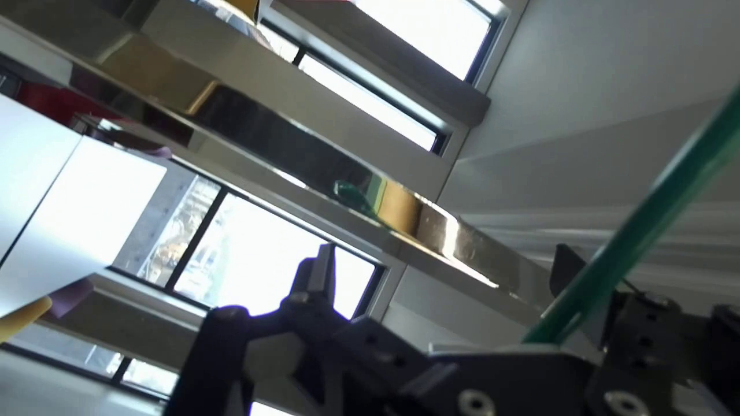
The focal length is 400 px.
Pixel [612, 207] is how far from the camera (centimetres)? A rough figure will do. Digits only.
139
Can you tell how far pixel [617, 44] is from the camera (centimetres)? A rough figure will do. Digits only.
249
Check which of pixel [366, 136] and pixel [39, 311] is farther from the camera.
pixel [366, 136]
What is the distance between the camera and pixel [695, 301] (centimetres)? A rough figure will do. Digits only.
102
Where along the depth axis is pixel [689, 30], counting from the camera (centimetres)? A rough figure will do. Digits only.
202
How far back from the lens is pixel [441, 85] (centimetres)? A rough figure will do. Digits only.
367
